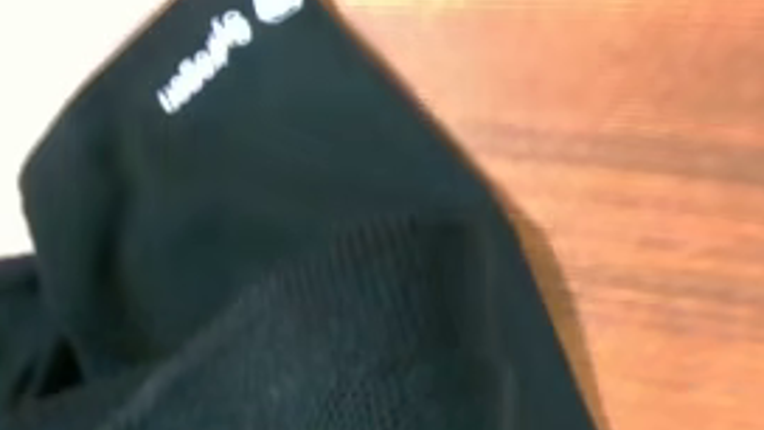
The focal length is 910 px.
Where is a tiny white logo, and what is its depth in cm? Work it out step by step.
Position in the image: (228, 35)
Opposite edges: (158, 100), (245, 17)
Apparent span = sqrt((245 - 158)^2 + (100 - 17)^2) = 120 px
Actual span: about 4.9 cm
Depth = focal length * actual span / apparent span = 910 * 4.9 / 120 = 37.2 cm
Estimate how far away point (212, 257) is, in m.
0.352
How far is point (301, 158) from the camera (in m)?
0.345
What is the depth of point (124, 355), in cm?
35.9
